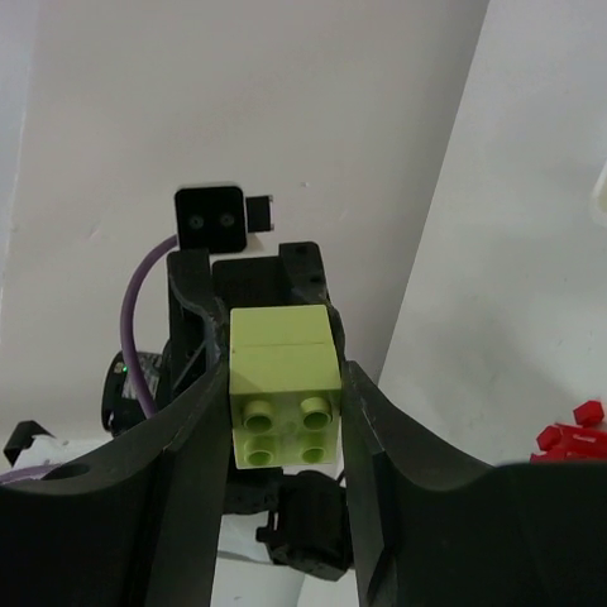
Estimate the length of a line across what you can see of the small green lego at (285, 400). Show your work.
Actual size ≈ 5.0 cm
Opposite edges: (281, 308), (289, 464)
Size in the image = √((289 - 281)² + (464 - 308)²) = 156 px
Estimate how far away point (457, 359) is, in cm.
49.2
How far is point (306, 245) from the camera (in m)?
0.279
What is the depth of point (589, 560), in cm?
3.0
